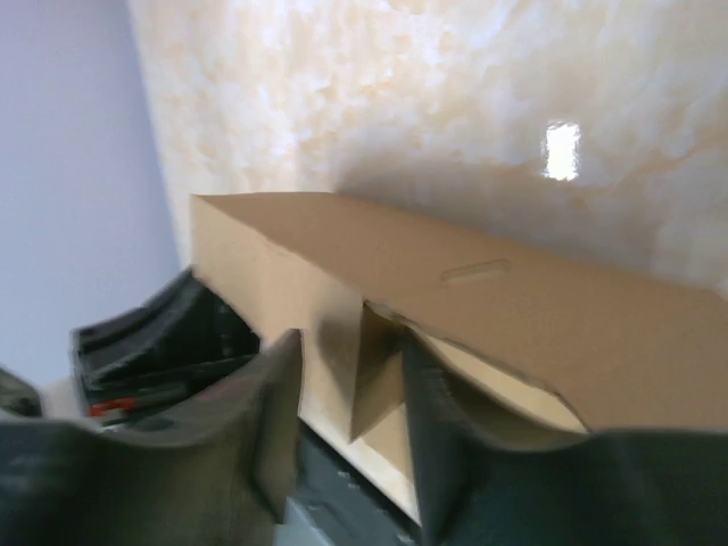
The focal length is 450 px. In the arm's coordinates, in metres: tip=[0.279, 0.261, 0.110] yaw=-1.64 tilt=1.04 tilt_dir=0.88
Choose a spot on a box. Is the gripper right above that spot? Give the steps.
Box: at (585, 347)
Going straight down, the gripper lands at: (352, 337)
Offset right in the image ~ 0.064 m
Offset up in the image ~ 0.016 m (measured in the arm's xy plane; from this camera angle, the point appears below the landing spot)
Image right, in the arm's axes = (cos(yaw), sin(yaw)) = (cos(-1.64), sin(-1.64)) = (-0.069, -0.998)
Image up, in the arm's axes = (-sin(yaw), cos(yaw)) = (0.998, -0.069)
Move = offset right * image right + offset up * image up = 0.064 * (-0.069, -0.998) + 0.016 * (0.998, -0.069) = (0.012, -0.065) m
Goal = tip + move = (0.279, 0.261) + (0.012, -0.065) = (0.291, 0.196) m
Length of the move = sqrt(0.012**2 + (-0.065)**2) = 0.066 m
Lined up (within 0.02 m)? 0.066 >= 0.02, so no
